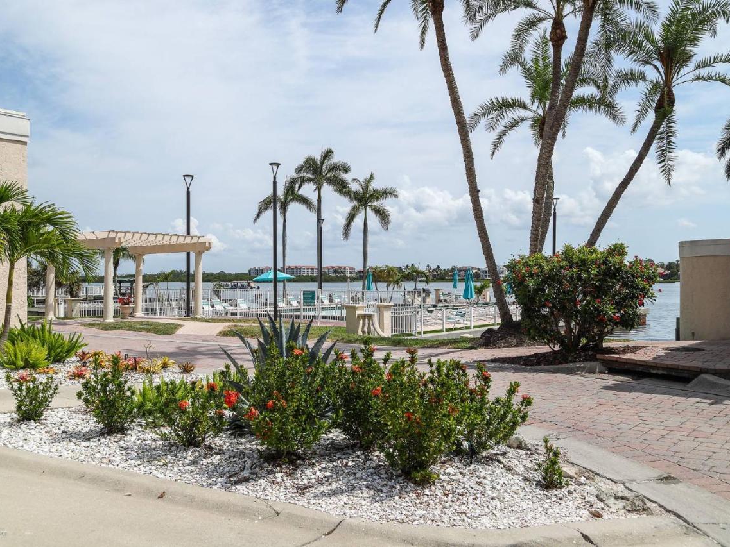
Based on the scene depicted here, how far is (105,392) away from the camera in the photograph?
5.70 metres

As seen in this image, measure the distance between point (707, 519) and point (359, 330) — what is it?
1541cm

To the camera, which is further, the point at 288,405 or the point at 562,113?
the point at 562,113

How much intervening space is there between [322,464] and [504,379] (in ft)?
18.6

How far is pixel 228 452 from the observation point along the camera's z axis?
17.0 ft

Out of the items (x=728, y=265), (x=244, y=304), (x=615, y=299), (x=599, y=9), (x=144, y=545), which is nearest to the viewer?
(x=144, y=545)

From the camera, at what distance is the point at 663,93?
60.8ft

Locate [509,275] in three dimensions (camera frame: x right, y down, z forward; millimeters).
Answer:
(2740, 38, 12187)

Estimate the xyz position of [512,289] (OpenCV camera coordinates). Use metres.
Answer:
(2.78, 0.30, 12.11)

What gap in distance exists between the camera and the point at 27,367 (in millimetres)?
9332

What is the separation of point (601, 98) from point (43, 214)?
1878 centimetres

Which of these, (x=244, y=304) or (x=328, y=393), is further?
(x=244, y=304)

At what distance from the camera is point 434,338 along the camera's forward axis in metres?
18.9

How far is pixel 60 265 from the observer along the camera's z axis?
1048cm

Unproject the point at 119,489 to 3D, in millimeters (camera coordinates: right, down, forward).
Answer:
(-1764, 1553, 4570)

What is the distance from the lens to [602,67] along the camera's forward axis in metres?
20.1

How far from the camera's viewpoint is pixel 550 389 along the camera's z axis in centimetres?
894

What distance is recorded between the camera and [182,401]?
5.12m

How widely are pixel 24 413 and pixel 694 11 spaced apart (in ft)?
61.9

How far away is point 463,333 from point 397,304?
2.71m

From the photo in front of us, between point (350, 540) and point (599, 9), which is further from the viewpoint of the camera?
point (599, 9)

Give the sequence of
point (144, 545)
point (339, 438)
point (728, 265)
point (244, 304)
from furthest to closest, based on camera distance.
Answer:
point (244, 304) > point (728, 265) > point (339, 438) > point (144, 545)

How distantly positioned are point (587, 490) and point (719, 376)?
567 cm
